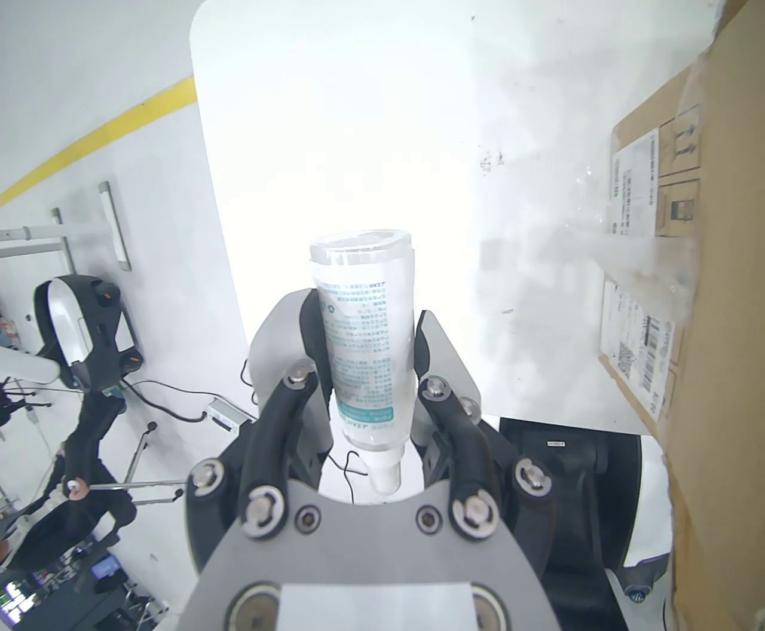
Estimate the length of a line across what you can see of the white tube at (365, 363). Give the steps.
Actual span ≈ 3.4 cm
Opposite edges: (331, 366), (412, 360)
Span in pixels = sqrt((412 - 331)^2 + (366 - 360)^2) = 81 px
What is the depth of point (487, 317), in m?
0.35
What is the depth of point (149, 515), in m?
2.67
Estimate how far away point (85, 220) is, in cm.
163.6
